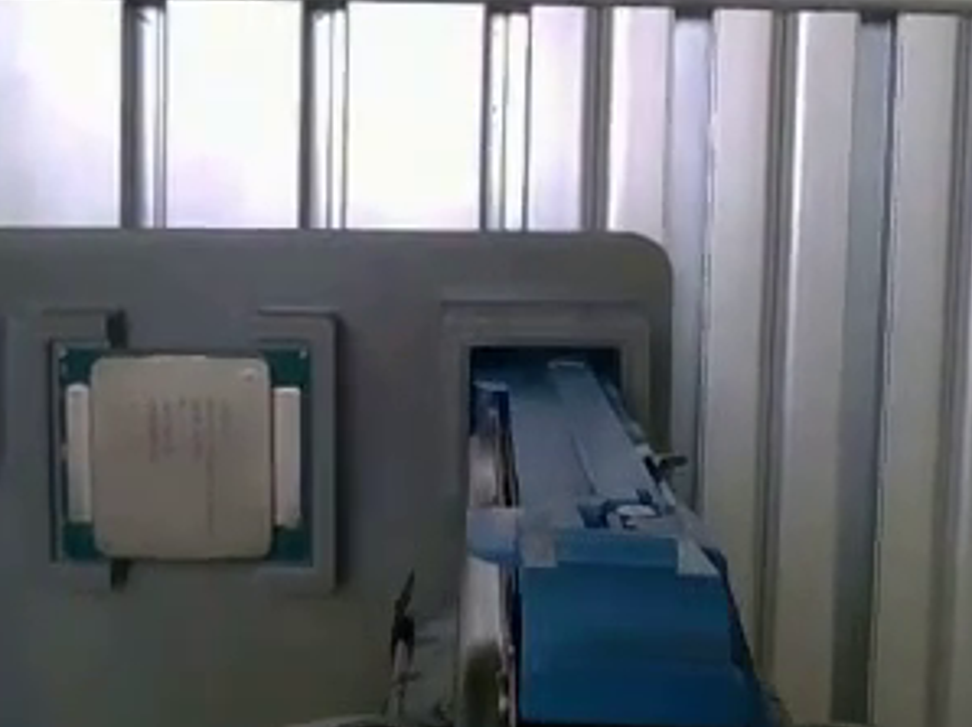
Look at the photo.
- How far should the jaws open to grab the square white-faced chip? Answer in mm. Return JSON.
- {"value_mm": 38}
